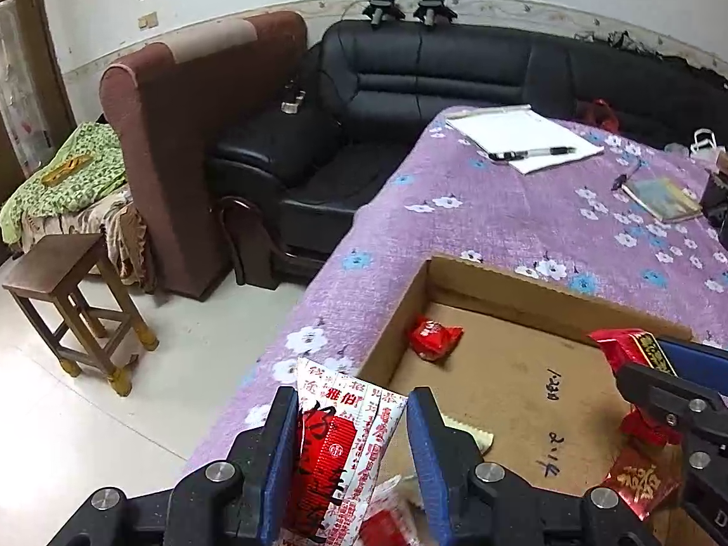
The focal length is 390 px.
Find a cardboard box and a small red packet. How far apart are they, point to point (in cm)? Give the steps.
Cardboard box: at (524, 328), depth: about 24.6 cm
Small red packet: at (433, 340), depth: about 22.7 cm
Gap in the image plane: about 6.9 cm
Depth gap = 24.6 - 22.7 = 1.9 cm
Distance = sqrt(gap in the image plane^2 + depth gap^2) = sqrt(6.9^2 + 1.9^2) = 7.2 cm
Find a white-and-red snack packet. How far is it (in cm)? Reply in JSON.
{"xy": [349, 417], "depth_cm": 11.2}
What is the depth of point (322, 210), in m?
1.103
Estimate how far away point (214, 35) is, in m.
1.011
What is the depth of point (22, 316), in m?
1.456
